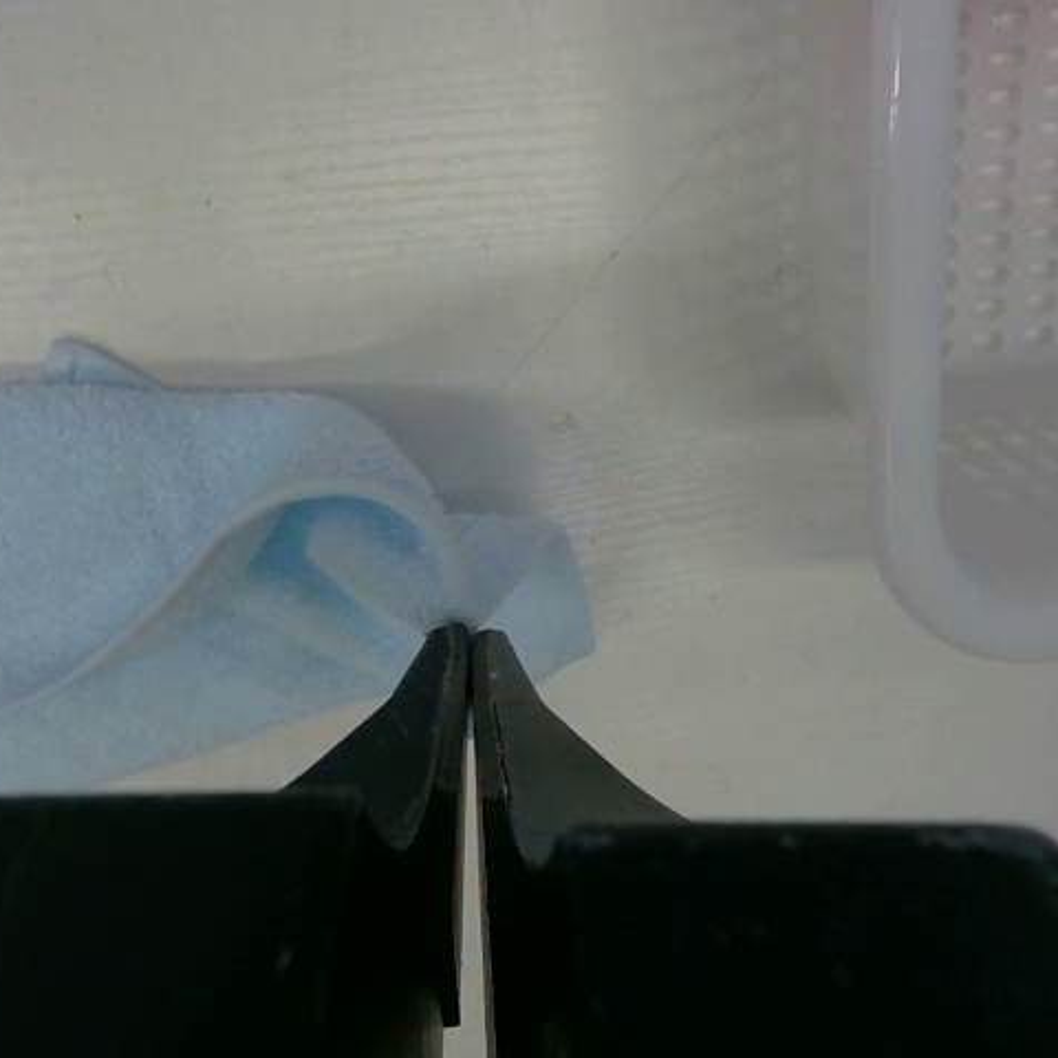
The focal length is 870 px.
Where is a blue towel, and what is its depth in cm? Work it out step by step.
Pixel: (36, 585)
Opposite edges: (97, 354), (178, 756)
Size in pixels = sqrt((178 - 97)^2 + (756 - 354)^2) = 410 px
Real size: about 12.4 cm
Distance from the camera = focal length * real size / size in pixels = 870 * 12.4 / 410 = 26.3 cm
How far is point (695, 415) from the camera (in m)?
0.261
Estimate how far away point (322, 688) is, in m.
0.266
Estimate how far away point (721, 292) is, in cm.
25.0
